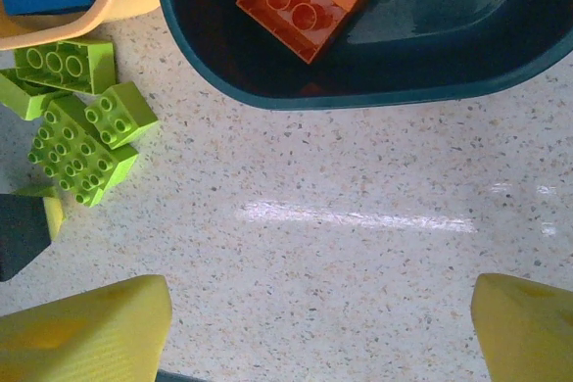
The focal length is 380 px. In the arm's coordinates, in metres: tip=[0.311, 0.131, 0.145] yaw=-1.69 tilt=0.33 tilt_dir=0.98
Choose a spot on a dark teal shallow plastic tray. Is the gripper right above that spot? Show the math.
Dark teal shallow plastic tray: at (445, 33)
Going straight down, the gripper lands at: (388, 141)
Error right in the image: about 0.025 m
Error up in the image: about 0.057 m
Image right, in the arm's axes = (cos(yaw), sin(yaw)) = (cos(-1.69), sin(-1.69)) = (-0.119, -0.993)
Image up, in the arm's axes = (-sin(yaw), cos(yaw)) = (0.993, -0.119)
Move = error right * image right + error up * image up = 0.025 * (-0.119, -0.993) + 0.057 * (0.993, -0.119) = (0.054, -0.032) m
Target = tip + move = (0.311, 0.131) + (0.054, -0.032) = (0.365, 0.099) m
Distance to move = sqrt(0.054^2 + (-0.032)^2) = 0.063 m
Lined up (within 0.02 m)? 0.063 >= 0.02, so no
